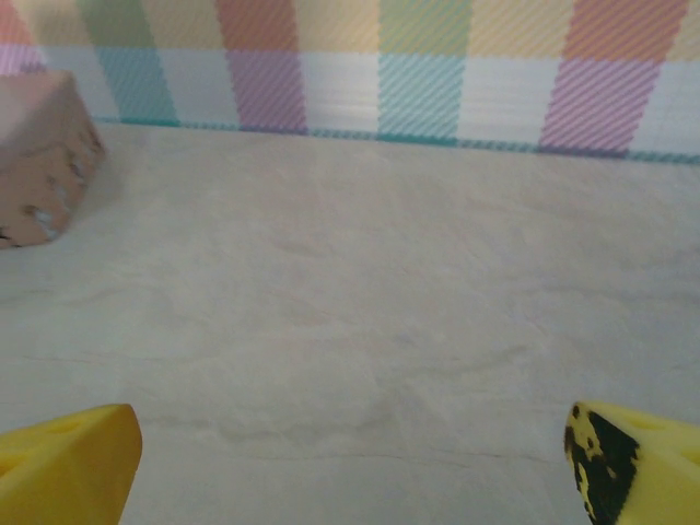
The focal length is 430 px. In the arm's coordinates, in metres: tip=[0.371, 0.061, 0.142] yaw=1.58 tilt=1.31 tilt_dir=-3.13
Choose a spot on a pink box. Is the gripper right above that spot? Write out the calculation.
Pink box: at (51, 150)
Spot straight below the gripper: below the image
Offset right in the image ≈ -0.260 m
Offset up in the image ≈ 0.296 m
Image right, in the arm's axes = (cos(yaw), sin(yaw)) = (cos(1.58), sin(1.58)) = (-0.009, 1.000)
Image up, in the arm's axes = (-sin(yaw), cos(yaw)) = (-1.000, -0.009)
Move = offset right × image right + offset up × image up = -0.260 × (-0.009, 1.000) + 0.296 × (-1.000, -0.009) = (-0.294, -0.263) m
Goal = tip + move = (0.371, 0.061) + (-0.294, -0.263) = (0.077, -0.202) m
Length of the move = √((-0.294)² + (-0.263)²) = 0.394 m
Lined up (within 0.02 m)? 0.394 ≥ 0.02, so no
